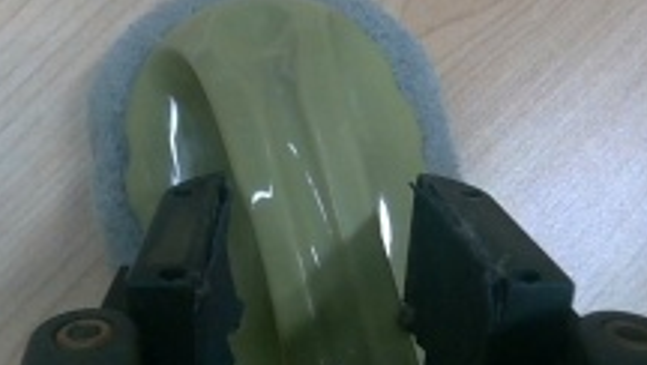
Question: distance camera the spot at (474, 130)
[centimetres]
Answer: Around 16.9 cm.

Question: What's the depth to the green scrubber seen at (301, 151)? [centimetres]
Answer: 10.1 cm.

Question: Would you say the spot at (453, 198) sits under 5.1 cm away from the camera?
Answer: No

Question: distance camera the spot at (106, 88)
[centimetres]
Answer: Looks like 15.9 cm.

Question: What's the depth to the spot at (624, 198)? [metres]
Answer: Its depth is about 0.170 m.

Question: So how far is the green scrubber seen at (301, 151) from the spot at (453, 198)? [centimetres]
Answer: 2.4 cm or so.

